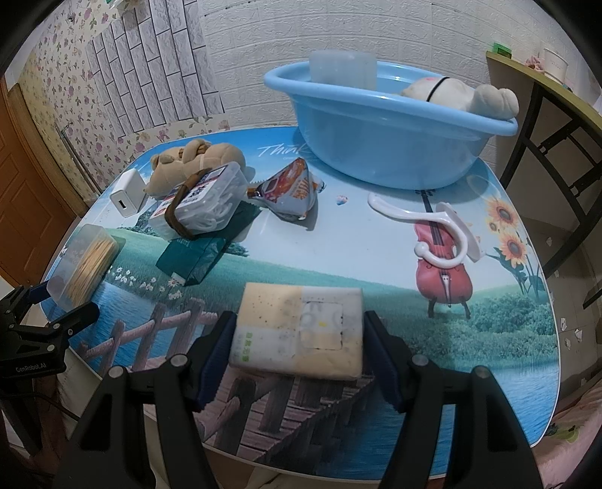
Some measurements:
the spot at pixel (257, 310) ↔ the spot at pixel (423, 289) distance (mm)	102
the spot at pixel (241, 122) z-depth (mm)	717
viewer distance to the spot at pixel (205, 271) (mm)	152
